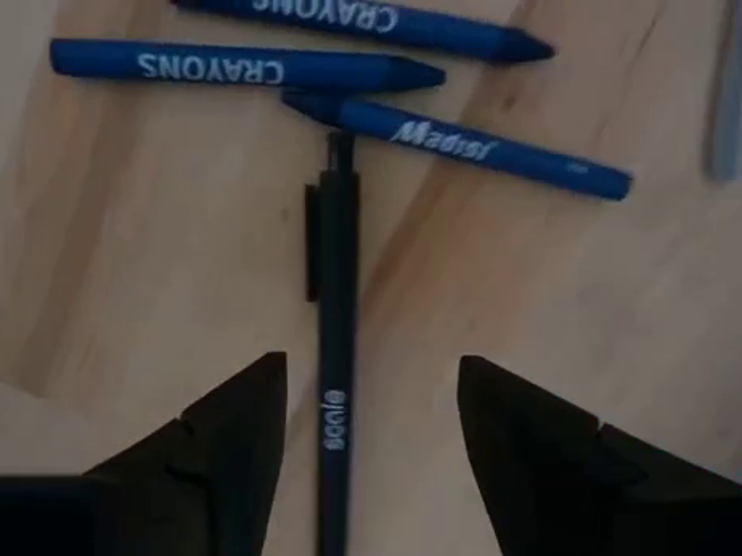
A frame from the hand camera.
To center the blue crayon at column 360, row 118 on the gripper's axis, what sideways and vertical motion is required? The gripper should go 4 millimeters left and 52 millimeters up.
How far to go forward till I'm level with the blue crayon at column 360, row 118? It's 35 millimeters.
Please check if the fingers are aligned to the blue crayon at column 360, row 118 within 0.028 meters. No.
